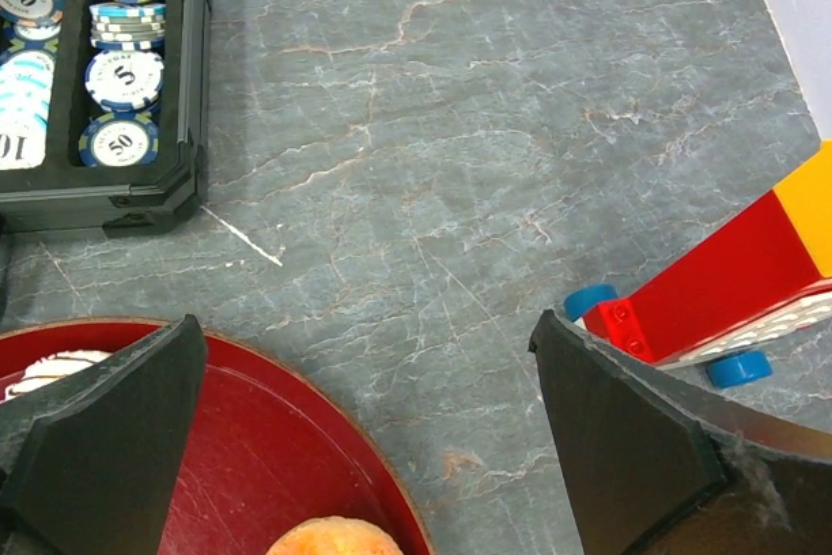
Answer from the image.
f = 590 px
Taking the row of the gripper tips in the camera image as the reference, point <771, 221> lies above it.
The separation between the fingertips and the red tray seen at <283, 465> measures 5.7 inches.
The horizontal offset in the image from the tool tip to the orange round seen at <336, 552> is 0.5 inches to the left.
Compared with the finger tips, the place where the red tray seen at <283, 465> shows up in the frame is lower.
